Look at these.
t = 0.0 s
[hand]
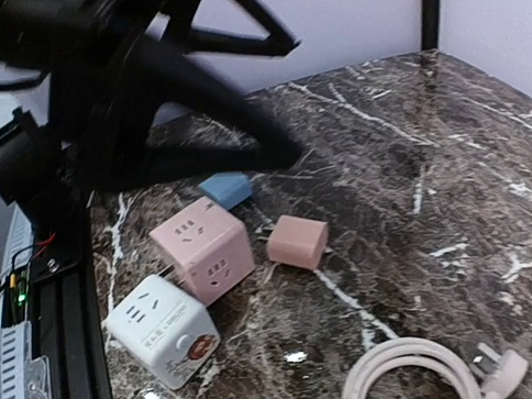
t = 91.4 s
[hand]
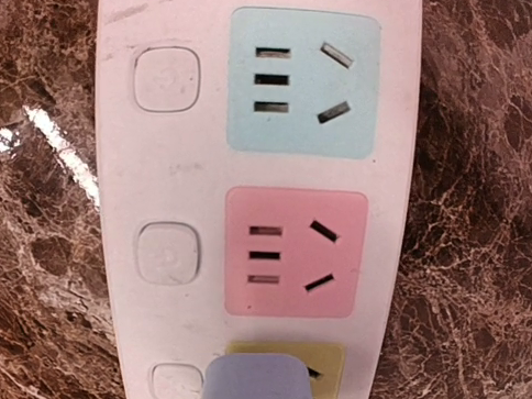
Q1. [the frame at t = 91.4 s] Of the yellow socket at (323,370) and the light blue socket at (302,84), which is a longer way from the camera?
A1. the yellow socket

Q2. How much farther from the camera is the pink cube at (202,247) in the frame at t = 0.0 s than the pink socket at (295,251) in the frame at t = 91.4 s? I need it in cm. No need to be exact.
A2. 19 cm

